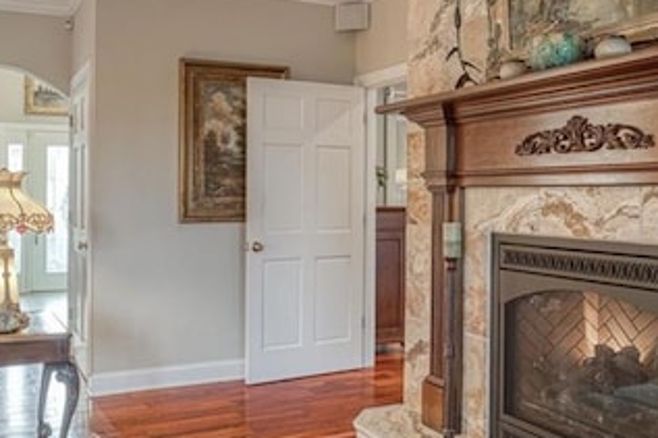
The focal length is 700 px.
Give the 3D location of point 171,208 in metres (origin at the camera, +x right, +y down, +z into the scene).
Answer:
(-1.04, -0.07, 4.51)

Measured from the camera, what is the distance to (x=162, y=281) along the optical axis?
4.48 meters

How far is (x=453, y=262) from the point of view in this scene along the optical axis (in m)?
2.95

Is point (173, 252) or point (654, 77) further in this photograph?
point (173, 252)

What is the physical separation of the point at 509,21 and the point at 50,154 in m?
7.05

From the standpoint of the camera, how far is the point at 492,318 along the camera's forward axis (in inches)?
116

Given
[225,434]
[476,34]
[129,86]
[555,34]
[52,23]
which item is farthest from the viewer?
[52,23]

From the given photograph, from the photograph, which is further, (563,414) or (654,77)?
(563,414)

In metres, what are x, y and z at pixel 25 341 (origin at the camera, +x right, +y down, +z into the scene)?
(-1.29, 0.52, 2.92)

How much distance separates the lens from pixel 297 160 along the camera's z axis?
4688 millimetres

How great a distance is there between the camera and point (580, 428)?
2619mm

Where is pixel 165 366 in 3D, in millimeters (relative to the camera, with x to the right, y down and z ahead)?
(-1067, 952, 4496)

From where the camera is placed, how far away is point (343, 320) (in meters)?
4.92

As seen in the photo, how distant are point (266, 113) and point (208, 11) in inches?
31.0

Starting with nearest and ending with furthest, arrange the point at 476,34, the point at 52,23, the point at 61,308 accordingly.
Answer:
the point at 476,34 → the point at 52,23 → the point at 61,308

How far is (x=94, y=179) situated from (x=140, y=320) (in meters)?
0.94

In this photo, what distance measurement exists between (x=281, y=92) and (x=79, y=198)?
1.64 metres

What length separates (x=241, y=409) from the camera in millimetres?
4055

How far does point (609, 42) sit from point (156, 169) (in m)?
3.00

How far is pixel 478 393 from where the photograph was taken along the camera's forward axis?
300 cm

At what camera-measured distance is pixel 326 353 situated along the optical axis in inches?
191

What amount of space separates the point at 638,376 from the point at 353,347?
267 centimetres

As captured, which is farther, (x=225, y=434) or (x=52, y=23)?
(x=52, y=23)
